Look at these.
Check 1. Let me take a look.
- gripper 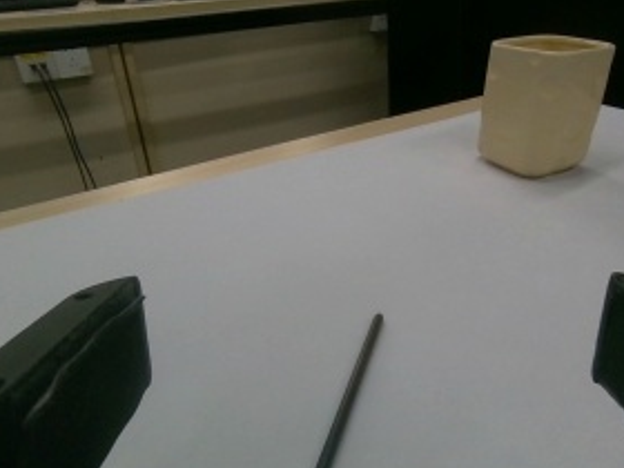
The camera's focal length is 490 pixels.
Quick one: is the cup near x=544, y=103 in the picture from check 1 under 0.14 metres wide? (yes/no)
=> Yes
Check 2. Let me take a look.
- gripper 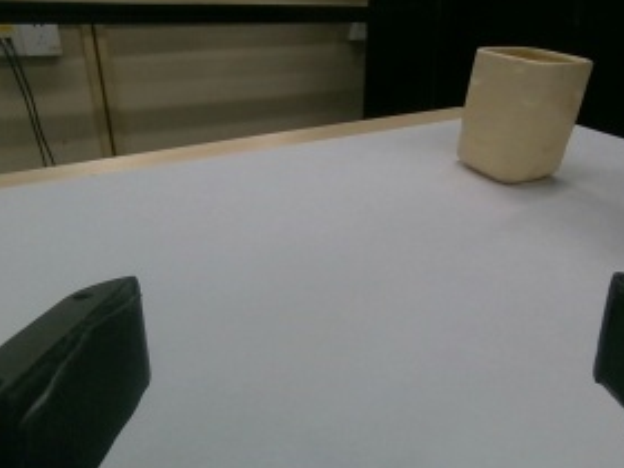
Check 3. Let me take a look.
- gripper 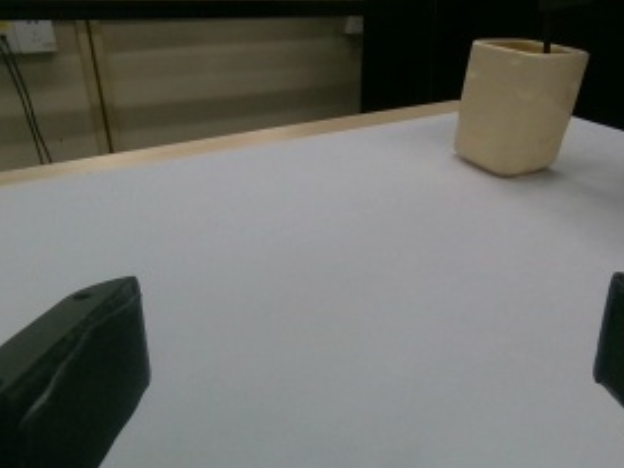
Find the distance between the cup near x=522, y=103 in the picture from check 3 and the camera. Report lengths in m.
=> 0.409 metres
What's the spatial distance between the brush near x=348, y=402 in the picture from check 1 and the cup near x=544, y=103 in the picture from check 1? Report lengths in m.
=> 0.314 metres
